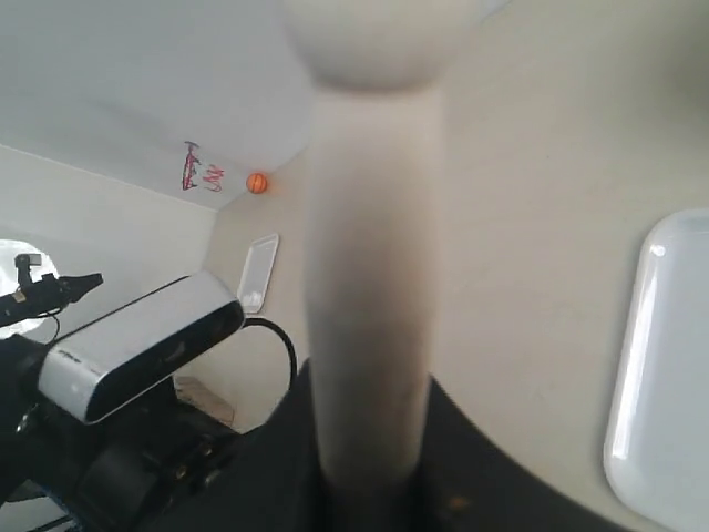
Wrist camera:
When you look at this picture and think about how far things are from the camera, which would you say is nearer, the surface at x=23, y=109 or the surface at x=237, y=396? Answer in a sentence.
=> The surface at x=23, y=109 and the surface at x=237, y=396 differ in depth, and the closer of them is the surface at x=237, y=396.
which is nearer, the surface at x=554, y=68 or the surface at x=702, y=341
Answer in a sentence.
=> The surface at x=554, y=68 and the surface at x=702, y=341 differ in depth, and the closer of them is the surface at x=702, y=341.
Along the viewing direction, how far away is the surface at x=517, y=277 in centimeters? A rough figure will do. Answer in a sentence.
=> From the lens, the surface at x=517, y=277 is about 50 centimeters away.
